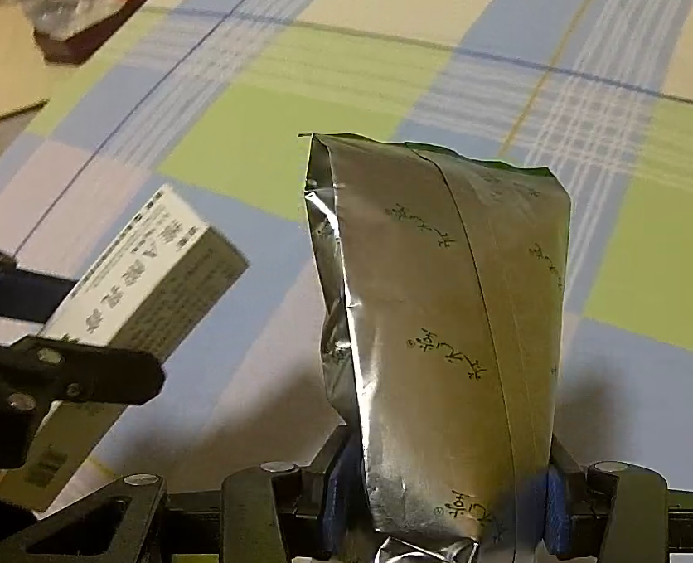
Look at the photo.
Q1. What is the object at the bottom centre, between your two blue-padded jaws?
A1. A foil pouch

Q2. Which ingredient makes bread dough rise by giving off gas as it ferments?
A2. Yeast

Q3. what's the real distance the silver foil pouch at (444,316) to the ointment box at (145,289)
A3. Straight-line distance, the silver foil pouch at (444,316) to the ointment box at (145,289): 11.8 cm.

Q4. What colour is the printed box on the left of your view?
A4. The box is white.

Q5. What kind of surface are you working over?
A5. A checked cloth

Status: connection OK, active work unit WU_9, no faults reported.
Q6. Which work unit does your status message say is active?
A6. The active work unit is WU_9.

